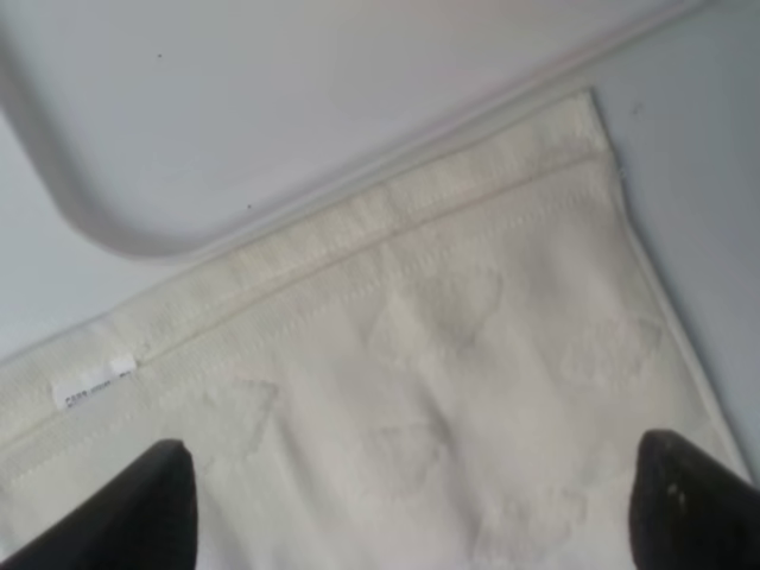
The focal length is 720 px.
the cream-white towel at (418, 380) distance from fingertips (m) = 0.131
